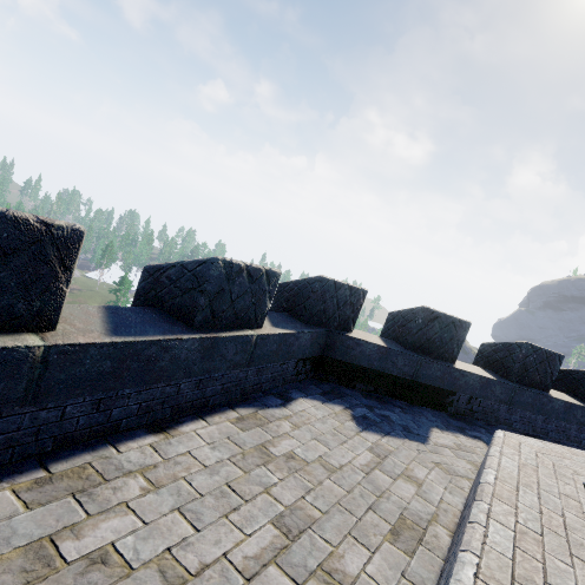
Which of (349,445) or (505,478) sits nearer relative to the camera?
(505,478)

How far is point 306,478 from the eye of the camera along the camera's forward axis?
429 cm

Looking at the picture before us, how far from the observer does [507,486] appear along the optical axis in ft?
10.8

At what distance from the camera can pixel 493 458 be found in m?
3.82

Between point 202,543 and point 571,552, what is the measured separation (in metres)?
2.77

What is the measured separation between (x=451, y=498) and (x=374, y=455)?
1103 mm

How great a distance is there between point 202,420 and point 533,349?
26.4 feet

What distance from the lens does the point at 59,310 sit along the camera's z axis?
131 inches

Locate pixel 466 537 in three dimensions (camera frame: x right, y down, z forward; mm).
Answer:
(1175, 1647, 2440)

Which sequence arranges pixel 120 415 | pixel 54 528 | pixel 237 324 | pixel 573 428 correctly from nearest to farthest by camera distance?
pixel 54 528 < pixel 120 415 < pixel 237 324 < pixel 573 428

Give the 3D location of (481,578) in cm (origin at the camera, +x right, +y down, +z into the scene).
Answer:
(109, 163, 207)

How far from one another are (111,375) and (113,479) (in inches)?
35.1

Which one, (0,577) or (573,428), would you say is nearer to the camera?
(0,577)

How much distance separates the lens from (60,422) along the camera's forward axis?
347 cm

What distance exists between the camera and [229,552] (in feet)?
9.94

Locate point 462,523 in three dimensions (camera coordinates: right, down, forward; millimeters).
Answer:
(1547, 2085, 3281)

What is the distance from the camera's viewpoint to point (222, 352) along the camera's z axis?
4.89 metres

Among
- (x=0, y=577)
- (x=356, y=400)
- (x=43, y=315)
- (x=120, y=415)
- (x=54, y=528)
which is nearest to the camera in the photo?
(x=0, y=577)

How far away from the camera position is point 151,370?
160 inches

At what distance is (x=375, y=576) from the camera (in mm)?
3211

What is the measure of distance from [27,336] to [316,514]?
9.90ft

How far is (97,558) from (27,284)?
2022 millimetres

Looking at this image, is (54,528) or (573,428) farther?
(573,428)
